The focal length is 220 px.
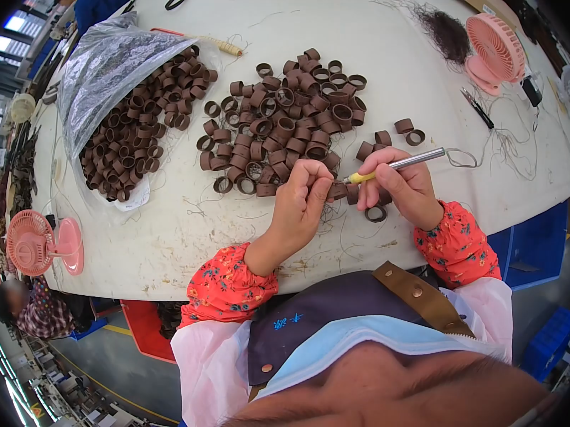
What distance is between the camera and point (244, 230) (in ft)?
1.187

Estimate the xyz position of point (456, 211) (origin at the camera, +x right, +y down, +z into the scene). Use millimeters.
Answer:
(245, -4, 241)

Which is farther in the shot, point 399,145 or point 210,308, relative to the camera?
point 399,145

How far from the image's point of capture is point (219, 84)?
355mm

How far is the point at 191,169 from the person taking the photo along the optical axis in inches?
14.88

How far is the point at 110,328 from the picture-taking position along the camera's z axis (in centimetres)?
118.2

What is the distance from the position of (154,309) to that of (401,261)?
1.255 meters

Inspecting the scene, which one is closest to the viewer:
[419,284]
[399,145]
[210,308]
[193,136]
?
[419,284]

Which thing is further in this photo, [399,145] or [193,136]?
[193,136]

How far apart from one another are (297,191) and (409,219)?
0.446 ft

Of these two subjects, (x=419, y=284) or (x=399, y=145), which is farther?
(x=399, y=145)

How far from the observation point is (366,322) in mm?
91

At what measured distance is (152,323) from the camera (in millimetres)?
944

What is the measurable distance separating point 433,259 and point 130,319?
127.2 cm

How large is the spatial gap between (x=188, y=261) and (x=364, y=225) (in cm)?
32.2

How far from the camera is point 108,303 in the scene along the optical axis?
3.825 ft

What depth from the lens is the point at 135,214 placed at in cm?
39.4

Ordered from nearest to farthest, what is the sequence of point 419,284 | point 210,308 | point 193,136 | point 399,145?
point 419,284, point 210,308, point 399,145, point 193,136

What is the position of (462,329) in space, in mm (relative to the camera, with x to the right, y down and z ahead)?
(184, 118, 144)

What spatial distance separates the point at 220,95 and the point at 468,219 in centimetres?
46.1

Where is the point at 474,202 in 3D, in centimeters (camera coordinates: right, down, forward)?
(35.0, -2.1, 29.0)

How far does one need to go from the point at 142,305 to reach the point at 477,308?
132.5cm

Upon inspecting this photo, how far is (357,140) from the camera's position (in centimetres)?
32.4
